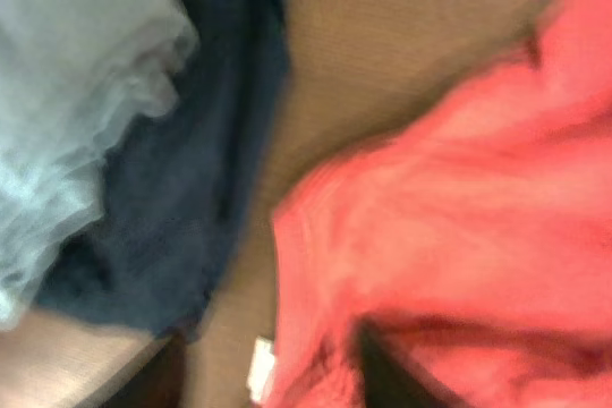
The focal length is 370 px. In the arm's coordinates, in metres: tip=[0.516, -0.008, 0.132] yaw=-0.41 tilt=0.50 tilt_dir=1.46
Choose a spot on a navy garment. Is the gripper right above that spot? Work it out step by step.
Navy garment: pixel (134, 275)
Going straight down, the gripper lands at: (308, 265)
Error right in the image ≈ -0.089 m
Error up in the image ≈ -0.004 m
Image right, in the arm's axes = (cos(yaw), sin(yaw)) = (cos(-0.41), sin(-0.41)) = (0.917, -0.399)
Image up, in the arm's axes = (-sin(yaw), cos(yaw)) = (0.399, 0.917)
Move = error right × image right + error up × image up = -0.089 × (0.917, -0.399) + (-0.004) × (0.399, 0.917) = (-0.083, 0.032) m
New position = tip + move = (0.516, -0.008) + (-0.083, 0.032) = (0.433, 0.024) m
Length of the move = √((-0.083)² + 0.032²) = 0.089 m
Lined up (within 0.02 m)? 0.089 ≥ 0.02, so no
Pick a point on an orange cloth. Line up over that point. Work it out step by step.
Orange cloth: pixel (457, 232)
Going straight down, the gripper lands at: (308, 265)
Error right in the image ≈ 0.086 m
Error up in the image ≈ 0.021 m
Image right, in the arm's axes = (cos(yaw), sin(yaw)) = (cos(-0.41), sin(-0.41)) = (0.917, -0.399)
Image up, in the arm's axes = (-sin(yaw), cos(yaw)) = (0.399, 0.917)
Move = error right × image right + error up × image up = 0.086 × (0.917, -0.399) + 0.021 × (0.399, 0.917) = (0.087, -0.015) m
New position = tip + move = (0.516, -0.008) + (0.087, -0.015) = (0.603, -0.023) m
Length of the move = √(0.087² + (-0.015)²) = 0.088 m
Lined up already (within 0.02 m)? 0.088 ≥ 0.02, so no
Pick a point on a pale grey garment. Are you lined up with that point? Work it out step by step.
Pale grey garment: pixel (39, 71)
Going straight down, the gripper lands at: (308, 265)
Error right in the image ≈ -0.108 m
Error up in the image ≈ 0.090 m
Image right, in the arm's axes = (cos(yaw), sin(yaw)) = (cos(-0.41), sin(-0.41)) = (0.917, -0.399)
Image up, in the arm's axes = (-sin(yaw), cos(yaw)) = (0.399, 0.917)
Move = error right × image right + error up × image up = -0.108 × (0.917, -0.399) + 0.090 × (0.399, 0.917) = (-0.063, 0.126) m
New position = tip + move = (0.516, -0.008) + (-0.063, 0.126) = (0.453, 0.118) m
Length of the move = √((-0.063)² + 0.126²) = 0.141 m
Lined up (within 0.02 m)? 0.141 ≥ 0.02, so no
